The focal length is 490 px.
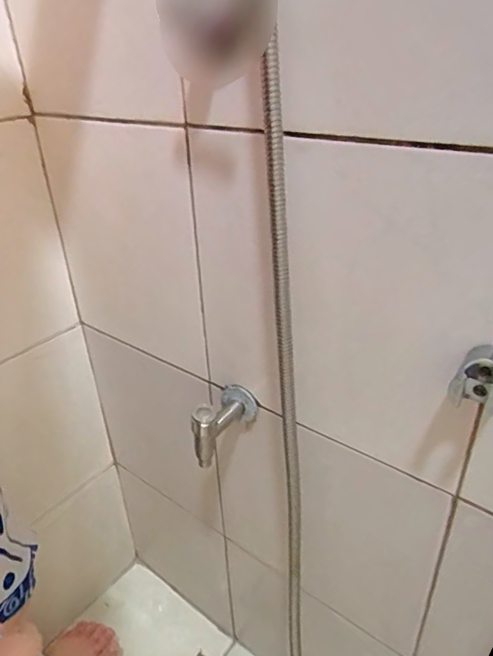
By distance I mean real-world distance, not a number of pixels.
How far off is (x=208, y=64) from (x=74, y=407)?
584 mm

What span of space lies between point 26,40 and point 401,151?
0.450m

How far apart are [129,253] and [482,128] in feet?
1.356

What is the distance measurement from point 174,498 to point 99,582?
1.003 ft

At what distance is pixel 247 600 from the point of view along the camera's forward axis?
0.829 m

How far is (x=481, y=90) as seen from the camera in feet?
0.883

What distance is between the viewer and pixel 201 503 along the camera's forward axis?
0.767m

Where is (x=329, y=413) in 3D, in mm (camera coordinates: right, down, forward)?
(84, 88, 502)

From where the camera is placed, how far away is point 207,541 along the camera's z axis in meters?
0.813

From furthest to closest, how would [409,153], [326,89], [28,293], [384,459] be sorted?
[28,293] → [384,459] → [326,89] → [409,153]

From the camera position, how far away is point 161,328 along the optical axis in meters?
0.632

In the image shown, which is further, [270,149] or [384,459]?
[384,459]

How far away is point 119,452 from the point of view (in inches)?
34.18

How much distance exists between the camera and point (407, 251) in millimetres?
381

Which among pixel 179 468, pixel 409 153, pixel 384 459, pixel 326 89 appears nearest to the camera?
pixel 409 153

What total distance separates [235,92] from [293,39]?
0.222 feet

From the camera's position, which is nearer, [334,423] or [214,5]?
[214,5]

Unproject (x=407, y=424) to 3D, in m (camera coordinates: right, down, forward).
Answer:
(0.149, 0.090, 0.459)

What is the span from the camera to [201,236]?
1.690 ft

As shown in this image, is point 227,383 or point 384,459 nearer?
point 384,459

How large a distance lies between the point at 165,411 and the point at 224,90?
17.83 inches

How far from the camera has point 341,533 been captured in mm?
588

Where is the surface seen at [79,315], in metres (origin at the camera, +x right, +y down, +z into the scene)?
(-0.253, -0.018, 0.737)
